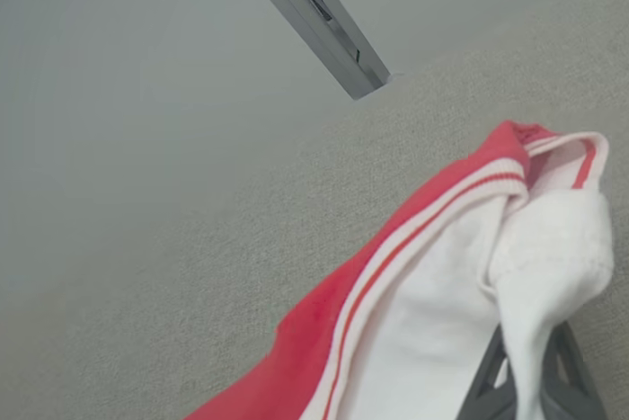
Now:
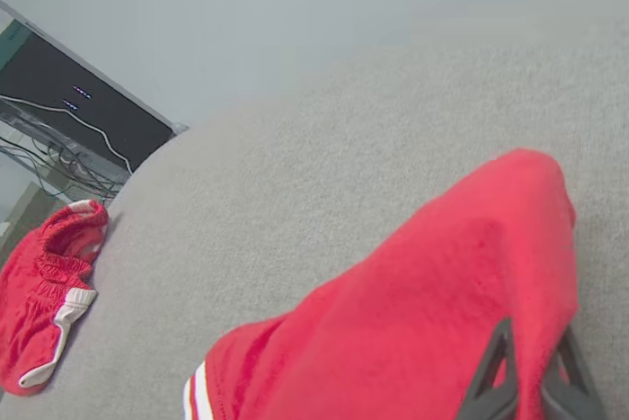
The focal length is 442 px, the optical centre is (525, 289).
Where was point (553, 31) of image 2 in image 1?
[232, 201]
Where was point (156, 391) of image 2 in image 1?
out of view
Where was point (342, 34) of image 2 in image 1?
[127, 219]
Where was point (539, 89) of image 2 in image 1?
[213, 248]
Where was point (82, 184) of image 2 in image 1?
out of view
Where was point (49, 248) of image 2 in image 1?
out of view
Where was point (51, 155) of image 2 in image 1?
out of view
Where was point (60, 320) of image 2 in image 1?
out of view
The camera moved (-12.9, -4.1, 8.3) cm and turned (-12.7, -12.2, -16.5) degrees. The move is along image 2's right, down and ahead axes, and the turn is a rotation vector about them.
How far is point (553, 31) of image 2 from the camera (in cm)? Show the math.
Same point in image 1: (232, 201)
Lens distortion: small
Without the rotation = (232, 201) rotated by (12.7, 12.2, 16.5) degrees = (381, 41)
Disparity in x = 381 - 553 = -172 px
Pixels from centre = 381 - 525 = -144 px
Depth = (focal length × move right - pixels from centre × move ahead) / disparity = (442 × (-12.9) - (-144) × 8.3) / (-172) = (-5701.8 - (-1195.2)) / (-172) = -4506.6 / (-172) = 26.2 cm
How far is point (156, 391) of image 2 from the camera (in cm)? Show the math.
Same point in image 1: out of view, so can't triangulate
Estimated depth ≈ 26.4 cm
